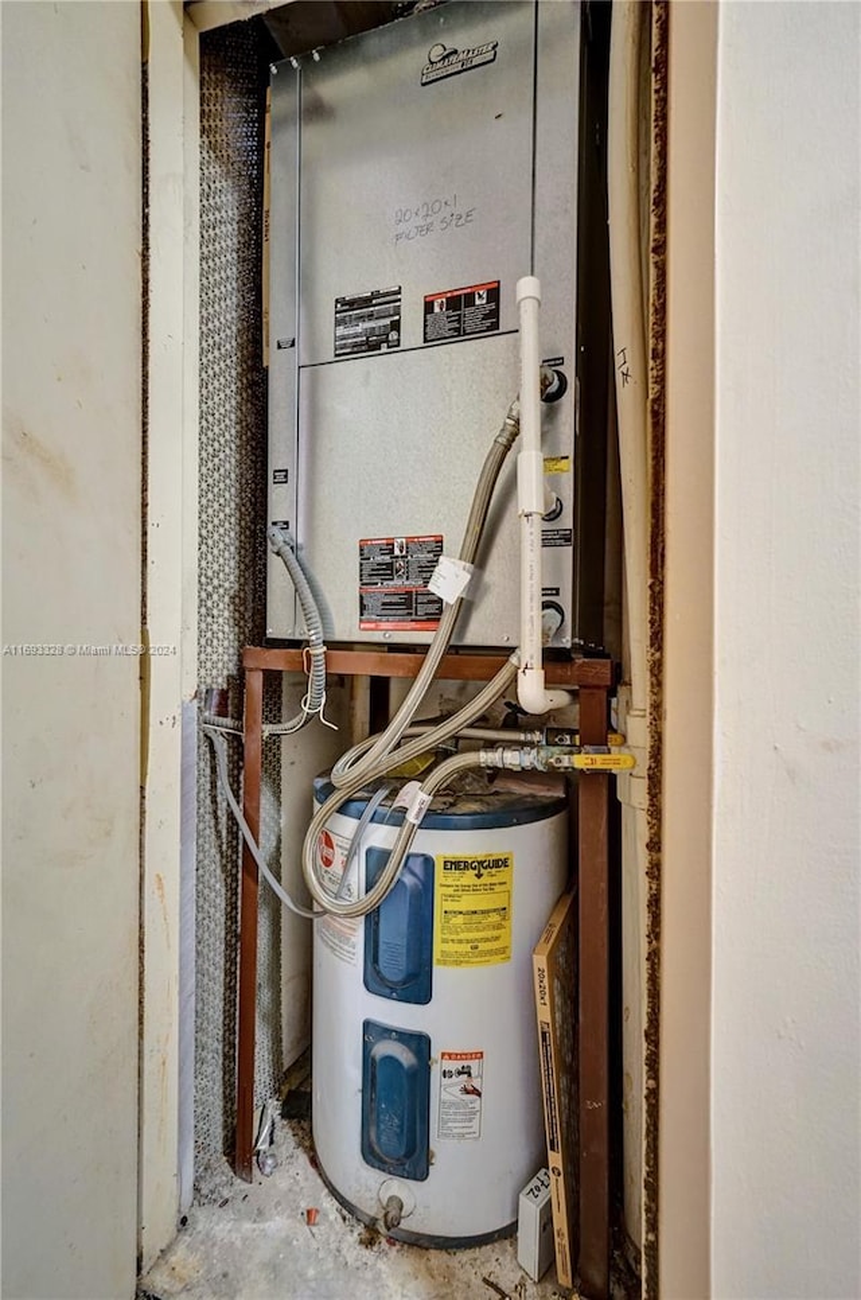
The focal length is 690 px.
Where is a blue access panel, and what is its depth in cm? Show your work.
Position in the image: (396, 1100)
Edge pixels: (390, 1026), (400, 1176)
Size in the image = sqrt((400 - 390)^2 + (1176 - 1026)^2) = 150 px
Actual size: about 22.5 cm
Distance = focal length * actual size / size in the image = 690 * 22.5 / 150 = 103.5 cm
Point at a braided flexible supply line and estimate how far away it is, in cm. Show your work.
Position in the image: (447, 621)
Edge pixels: (366, 779), (517, 403)
Size in the image = sqrt((517 - 366)^2 + (779 - 403)^2) = 405 px
Actual size: about 60.0 cm
Distance = focal length * actual size / size in the image = 690 * 60.0 / 405 = 102.2 cm
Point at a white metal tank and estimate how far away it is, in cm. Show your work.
Position in the image: (435, 1015)
Edge pixels: (415, 1241), (471, 781)
Size in the image = sqrt((471 - 415)^2 + (1241 - 781)^2) = 463 px
Actual size: about 69.2 cm
Distance = focal length * actual size / size in the image = 690 * 69.2 / 463 = 103.1 cm
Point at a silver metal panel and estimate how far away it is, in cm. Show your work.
Position in the image: (283, 341)
Edge pixels: (283, 635), (291, 70)
Size in the image = sqrt((291 - 283)^2 + (635 - 70)^2) = 565 px
Actual size: about 96.0 cm
Distance = focal length * actual size / size in the image = 690 * 96.0 / 565 = 117.2 cm
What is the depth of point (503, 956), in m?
1.032
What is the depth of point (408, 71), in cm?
108.2
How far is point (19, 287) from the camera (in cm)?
79.2
